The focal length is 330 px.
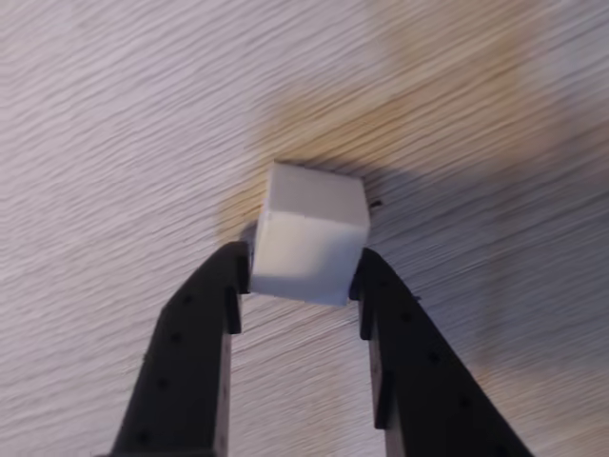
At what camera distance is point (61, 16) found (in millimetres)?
96

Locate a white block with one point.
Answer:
(309, 233)
